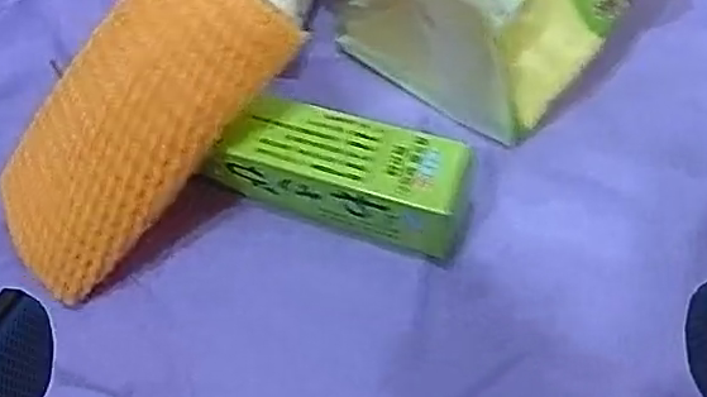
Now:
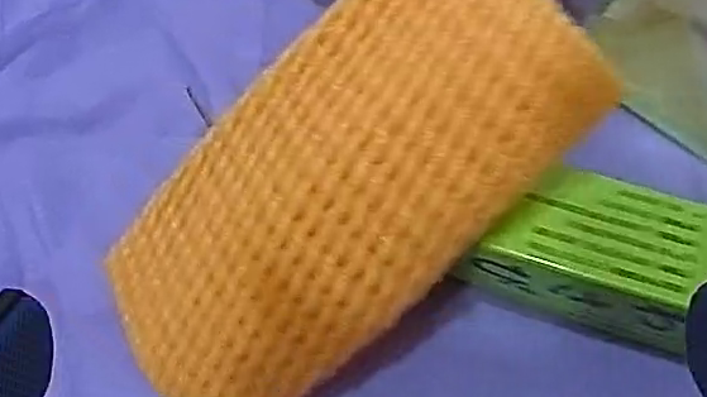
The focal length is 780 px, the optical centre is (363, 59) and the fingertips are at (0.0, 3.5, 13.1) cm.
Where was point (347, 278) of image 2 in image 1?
[131, 168]
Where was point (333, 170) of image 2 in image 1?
[119, 97]
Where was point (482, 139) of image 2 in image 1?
[205, 72]
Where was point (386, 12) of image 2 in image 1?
out of view
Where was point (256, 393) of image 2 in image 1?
[83, 258]
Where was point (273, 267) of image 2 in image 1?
[88, 164]
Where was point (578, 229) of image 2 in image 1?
[292, 140]
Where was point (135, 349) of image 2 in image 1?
[13, 238]
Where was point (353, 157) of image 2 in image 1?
[130, 88]
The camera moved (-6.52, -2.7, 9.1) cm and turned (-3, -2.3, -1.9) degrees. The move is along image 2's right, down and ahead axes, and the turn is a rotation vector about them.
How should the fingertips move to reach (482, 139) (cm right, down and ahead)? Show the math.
In image 1: (205, 72)
Lens distortion: small
Without the rotation = (205, 72) rotated by (3, 2.3, 1.9) degrees = (238, 27)
Disparity in x = 238 - 482 = -244 px
Pixels from centre = 238 - 363 = -125 px
Depth = (focal length · move right - pixels from centre · move ahead) / disparity = (780 · (-6.52) - (-125) · 9.1) / (-244) = (-5085.6 - (-1137.5)) / (-244) = -3948.1 / (-244) = 16.2 cm
Right of the camera = (x - centre x) · depth / focal length = (482 - 363) · 16.2 / 780 = 2.5 cm
Down from the camera = (y - centre y) · depth / focal length = (139 - 59) · 16.2 / 780 = 1.7 cm
From the fingertips = (right, down, depth) - fingertips = (2.5, 1.7, 16.2) - (0.0, 3.5, 13.1) = (2.5, -1.8, 3.1) cm
Is that point where the fingertips would close? no
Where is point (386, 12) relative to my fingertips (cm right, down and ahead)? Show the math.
In image 1: out of view, so can't triangulate
Estimated depth ≈ 16.8 cm
Right of the camera = (x - centre x) · depth / focal length = (386 - 363) · 16.8 / 780 = 0.5 cm
Down from the camera = (y - centre y) · depth / focal length = (12 - 59) · 16.8 / 780 = -1.0 cm
From the fingertips = (right, down, depth) - fingertips = (0.5, -1.0, 16.8) - (0.0, 3.5, 13.1) = (0.5, -4.5, 3.7) cm
Is that point where the fingertips would close? no
